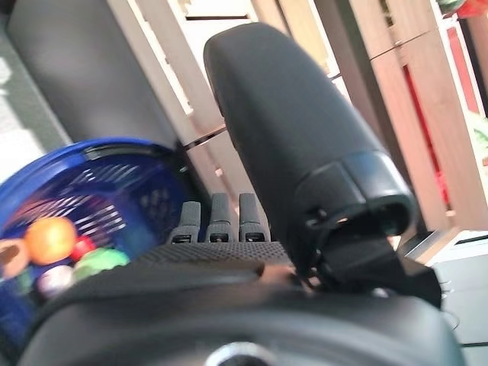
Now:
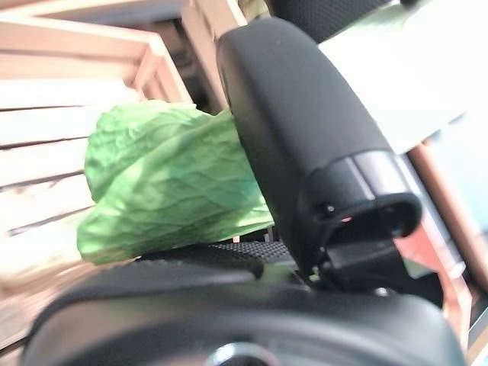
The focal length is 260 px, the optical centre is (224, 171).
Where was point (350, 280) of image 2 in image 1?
on the gripper
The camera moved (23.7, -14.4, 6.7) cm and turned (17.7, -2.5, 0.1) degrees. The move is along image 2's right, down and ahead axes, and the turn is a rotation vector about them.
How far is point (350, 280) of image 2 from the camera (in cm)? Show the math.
In image 1: it moves with the camera, so can't triangulate
Estimated depth ≈ 6.0 cm
